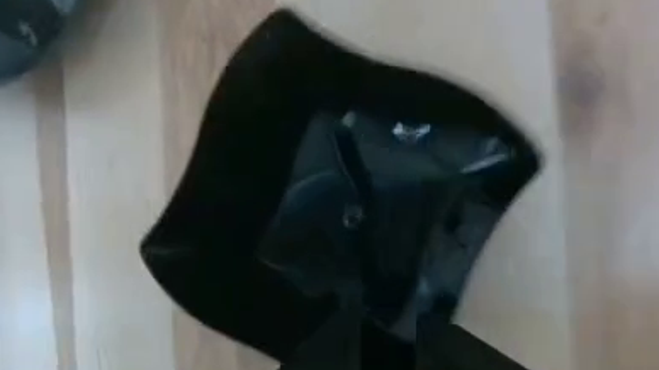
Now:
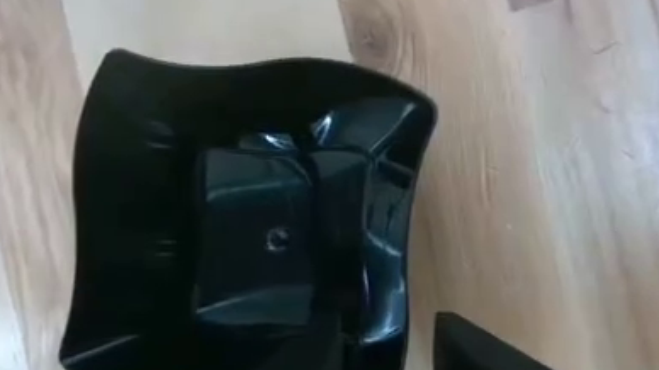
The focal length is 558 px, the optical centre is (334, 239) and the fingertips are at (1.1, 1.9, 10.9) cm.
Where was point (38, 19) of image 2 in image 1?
[246, 11]
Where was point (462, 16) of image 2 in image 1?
out of view
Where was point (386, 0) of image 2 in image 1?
[600, 57]
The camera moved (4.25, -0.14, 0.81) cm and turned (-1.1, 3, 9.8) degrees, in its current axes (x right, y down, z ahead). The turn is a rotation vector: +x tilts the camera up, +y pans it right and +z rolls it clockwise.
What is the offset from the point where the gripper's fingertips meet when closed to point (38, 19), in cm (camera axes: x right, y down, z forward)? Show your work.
Match in image 1: (246, 11)
Lens distortion: small
Without the rotation = (246, 11) rotated by (1.1, -3, -9.8) degrees = (176, 17)
Shift in x = 176 − 38 = 138 px
Pixels from centre = 176 − 334 = -158 px
Depth = (focal length × move right − pixels from centre × move ahead) ÷ shift = (558 × 4.25 − (-158) × 0.81) ÷ 138 = (2371.5 − (-127.98)) ÷ 138 = 2499.48 ÷ 138 = 18.1 cm
Right of the camera = (x − centre x) × depth ÷ focal length = (38 − 334) × 18.1 ÷ 558 = -9.6 cm
Down from the camera = (y − centre y) × depth ÷ focal length = (19 − 239) × 18.1 ÷ 558 = -7.1 cm
Offset = (right, down, depth) − fingertips = (-9.6, -7.1, 18.1) − (1.1, 1.9, 10.9) = (-10.7, -9.0, 7.2) cm
Would closing now pinch that exact spot? no
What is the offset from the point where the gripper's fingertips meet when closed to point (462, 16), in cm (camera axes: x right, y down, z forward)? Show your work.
Match in image 1: out of view, so can't triangulate
Depth by eye ≈ 14.3 cm
Right of the camera = (x − centre x) × depth ÷ focal length = (462 − 334) × 14.3 ÷ 558 = 3.3 cm
Down from the camera = (y − centre y) × depth ÷ focal length = (16 − 239) × 14.3 ÷ 558 = -5.7 cm
Offset = (right, down, depth) − fingertips = (3.3, -5.7, 14.3) − (1.1, 1.9, 10.9) = (2.2, -7.6, 3.4) cm
Would closing now pinch that exact spot? no
